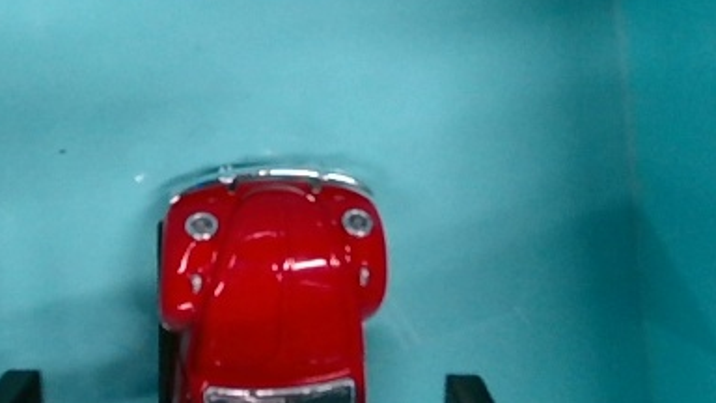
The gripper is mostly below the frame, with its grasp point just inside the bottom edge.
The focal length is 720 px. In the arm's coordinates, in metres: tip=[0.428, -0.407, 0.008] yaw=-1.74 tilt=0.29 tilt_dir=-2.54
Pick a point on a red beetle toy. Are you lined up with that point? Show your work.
Red beetle toy: pixel (275, 254)
Spot straight below the gripper: (249, 394)
Gap right in the image ≈ 0.004 m
Gap up in the image ≈ 0.042 m
Image right, in the arm's axes = (cos(yaw), sin(yaw)) = (cos(-1.74), sin(-1.74)) = (-0.168, -0.986)
Image up, in the arm's axes = (-sin(yaw), cos(yaw)) = (0.986, -0.168)
Move = gap right × image right + gap up × image up = 0.004 × (-0.168, -0.986) + 0.042 × (0.986, -0.168) = (0.041, -0.011) m
New position = tip + move = (0.428, -0.407) + (0.041, -0.011) = (0.469, -0.418) m
Distance to move = √(0.041² + (-0.011)²) = 0.042 m
Lined up (within 0.02 m)? 0.042 ≥ 0.02, so no
